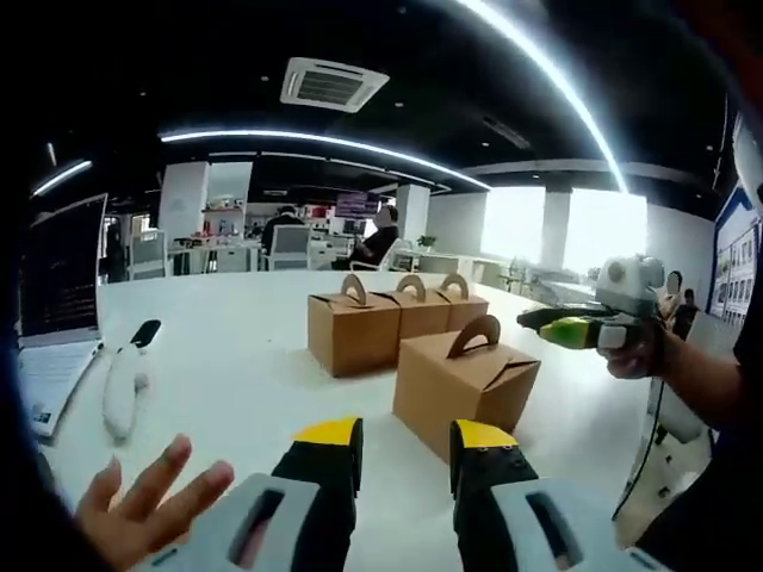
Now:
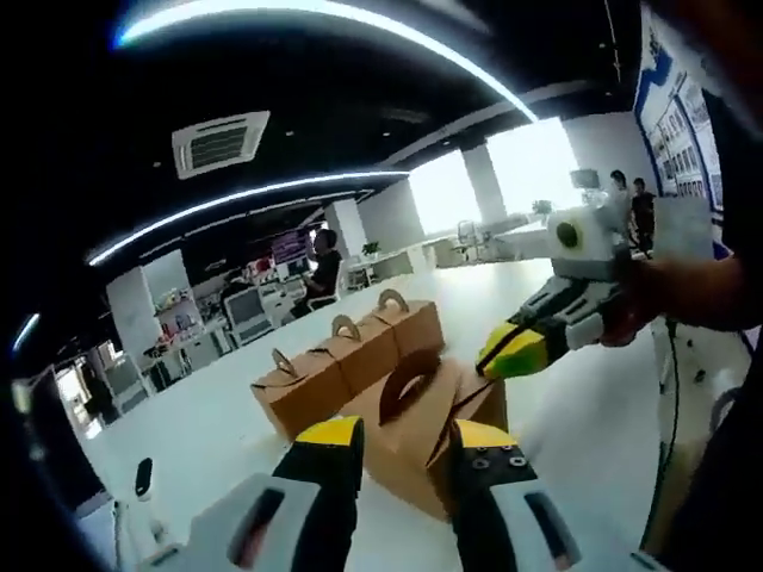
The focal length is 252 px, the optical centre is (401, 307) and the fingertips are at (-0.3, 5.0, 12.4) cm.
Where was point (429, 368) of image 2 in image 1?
[492, 339]
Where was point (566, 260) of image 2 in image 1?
[607, 291]
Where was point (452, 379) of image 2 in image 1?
[505, 353]
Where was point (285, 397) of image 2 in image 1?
[349, 315]
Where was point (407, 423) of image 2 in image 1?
[466, 366]
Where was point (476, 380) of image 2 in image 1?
[526, 356]
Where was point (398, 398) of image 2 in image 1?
[463, 348]
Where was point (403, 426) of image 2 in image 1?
[464, 366]
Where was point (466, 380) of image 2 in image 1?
[518, 355]
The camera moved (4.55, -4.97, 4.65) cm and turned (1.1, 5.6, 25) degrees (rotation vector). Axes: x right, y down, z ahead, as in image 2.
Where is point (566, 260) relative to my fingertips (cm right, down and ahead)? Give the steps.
Same point in image 1: (607, 291)
Lens distortion: too large to triangulate
Depth: about 18.1 cm
Right of the camera: about 14.3 cm
Down from the camera: about -4.1 cm
From the fingertips = (right, down, depth) - fingertips = (14.3, -4.1, 18.1) - (-0.3, 5.0, 12.4) = (14.6, -9.1, 5.7) cm
Between the fingers? no
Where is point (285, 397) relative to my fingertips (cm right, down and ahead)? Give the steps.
Same point in image 1: (349, 315)
Lens distortion: too large to triangulate
Depth: about 23.2 cm
Right of the camera: about -12.1 cm
Down from the camera: about 9.4 cm
From the fingertips = (right, down, depth) - fingertips = (-12.1, 9.4, 23.2) - (-0.3, 5.0, 12.4) = (-11.8, 4.4, 10.8) cm
Between the fingers? no
